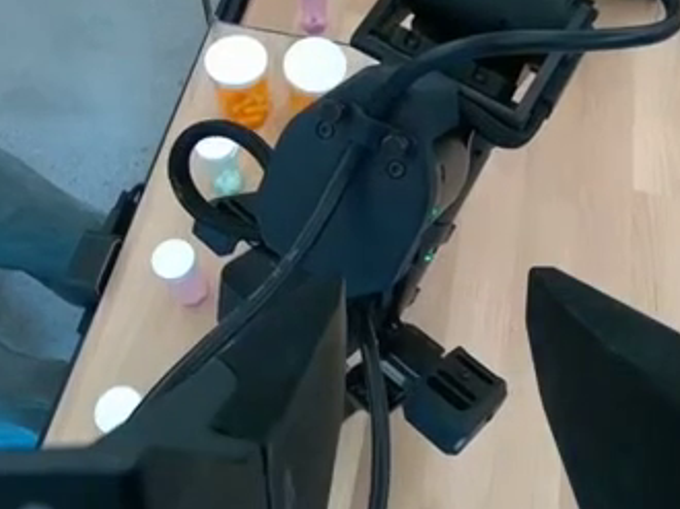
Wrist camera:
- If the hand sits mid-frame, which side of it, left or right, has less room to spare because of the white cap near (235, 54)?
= left
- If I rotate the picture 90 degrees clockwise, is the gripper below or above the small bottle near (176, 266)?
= below
